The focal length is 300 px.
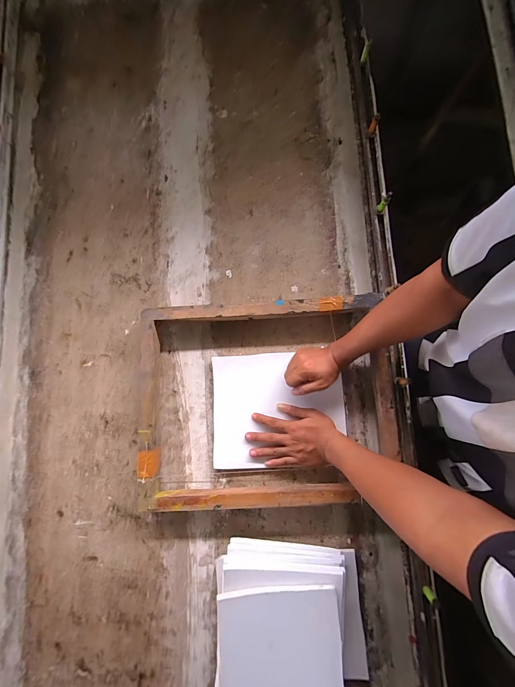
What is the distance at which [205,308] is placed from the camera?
24.17 inches

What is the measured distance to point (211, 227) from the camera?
0.689 m

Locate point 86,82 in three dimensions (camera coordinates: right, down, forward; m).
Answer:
(-0.412, -0.628, 0.715)

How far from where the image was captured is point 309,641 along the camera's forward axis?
18.92 inches

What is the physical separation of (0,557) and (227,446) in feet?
1.694

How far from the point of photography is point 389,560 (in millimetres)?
574

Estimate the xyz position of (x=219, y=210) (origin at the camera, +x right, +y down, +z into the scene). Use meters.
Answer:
(-0.088, -0.309, 0.691)

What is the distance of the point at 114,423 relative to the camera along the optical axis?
636mm

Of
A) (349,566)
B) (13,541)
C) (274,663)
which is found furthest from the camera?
(13,541)

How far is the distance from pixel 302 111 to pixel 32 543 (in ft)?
3.659

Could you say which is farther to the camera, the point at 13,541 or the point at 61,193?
the point at 61,193

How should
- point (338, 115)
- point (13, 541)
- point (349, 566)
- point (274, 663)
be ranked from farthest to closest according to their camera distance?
point (338, 115), point (13, 541), point (349, 566), point (274, 663)

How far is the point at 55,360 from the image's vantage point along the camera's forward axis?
0.656m

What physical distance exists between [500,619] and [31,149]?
3.670ft

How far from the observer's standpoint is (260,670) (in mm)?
474

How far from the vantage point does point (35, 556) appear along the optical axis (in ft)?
1.958

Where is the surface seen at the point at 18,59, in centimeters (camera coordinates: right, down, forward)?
(-57.7, -68.4, 71.7)

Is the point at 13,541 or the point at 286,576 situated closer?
the point at 286,576

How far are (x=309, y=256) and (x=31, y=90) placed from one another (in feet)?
2.575

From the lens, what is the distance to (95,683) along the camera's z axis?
1.835 ft

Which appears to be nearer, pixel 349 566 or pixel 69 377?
pixel 349 566

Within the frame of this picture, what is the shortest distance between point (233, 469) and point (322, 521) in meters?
0.202

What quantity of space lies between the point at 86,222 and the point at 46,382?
376 millimetres
